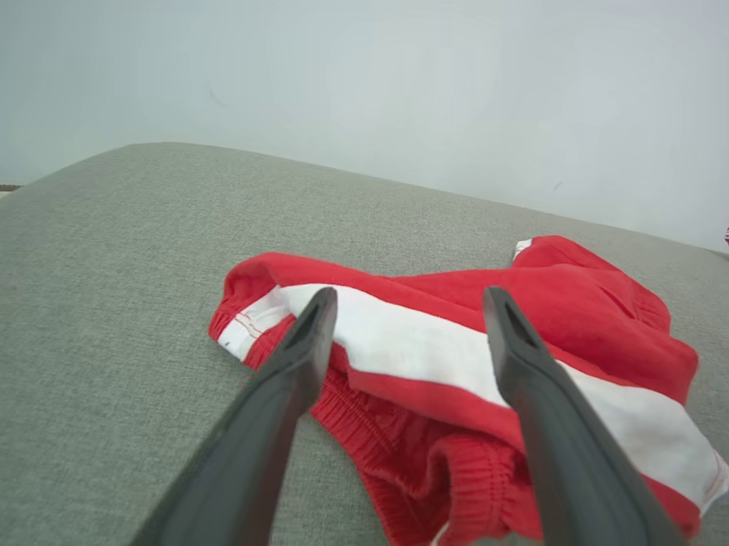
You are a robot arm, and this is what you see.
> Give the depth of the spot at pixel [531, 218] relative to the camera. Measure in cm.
39.6 centimetres.
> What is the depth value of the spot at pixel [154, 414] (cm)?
16.7 centimetres.
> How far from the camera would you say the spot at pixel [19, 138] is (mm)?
612 millimetres.
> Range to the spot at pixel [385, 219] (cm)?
32.2 centimetres.
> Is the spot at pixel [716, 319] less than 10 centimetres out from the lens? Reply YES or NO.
NO.
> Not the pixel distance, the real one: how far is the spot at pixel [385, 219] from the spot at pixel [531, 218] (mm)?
184 millimetres.
